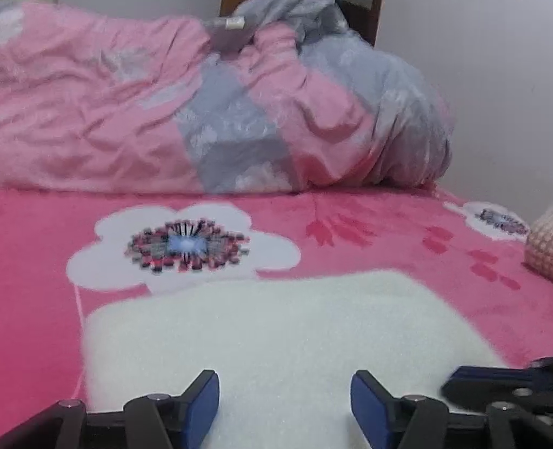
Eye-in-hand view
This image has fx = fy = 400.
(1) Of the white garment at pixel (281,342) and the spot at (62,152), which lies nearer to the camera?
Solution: The white garment at pixel (281,342).
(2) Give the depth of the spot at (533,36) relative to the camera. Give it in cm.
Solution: ~124.3 centimeters.
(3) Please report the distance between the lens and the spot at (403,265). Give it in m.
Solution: ~0.455 meters.
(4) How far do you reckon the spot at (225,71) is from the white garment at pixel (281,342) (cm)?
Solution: ~67.4 centimeters.
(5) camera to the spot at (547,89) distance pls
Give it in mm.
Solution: ~1231 millimeters.
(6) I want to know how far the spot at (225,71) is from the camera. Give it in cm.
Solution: ~75.4 centimeters.
